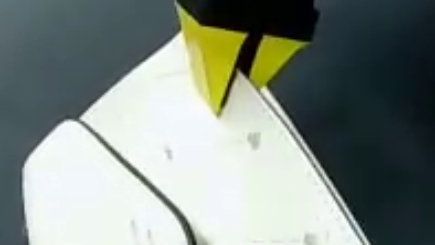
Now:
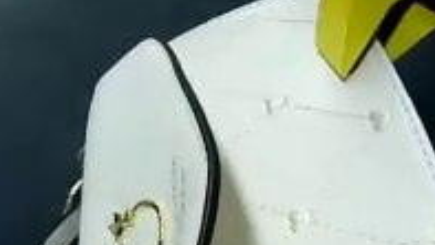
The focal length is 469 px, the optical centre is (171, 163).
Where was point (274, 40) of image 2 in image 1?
[162, 94]
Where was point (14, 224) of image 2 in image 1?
out of view
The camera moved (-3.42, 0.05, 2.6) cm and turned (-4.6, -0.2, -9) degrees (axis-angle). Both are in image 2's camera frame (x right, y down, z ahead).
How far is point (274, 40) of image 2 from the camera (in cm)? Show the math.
Same point in image 1: (162, 94)
Lens distortion: too large to triangulate
Depth by eye ≈ 17.2 cm
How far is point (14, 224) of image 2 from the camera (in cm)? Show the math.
Same point in image 1: out of view, so can't triangulate
Depth by eye ≈ 27.6 cm
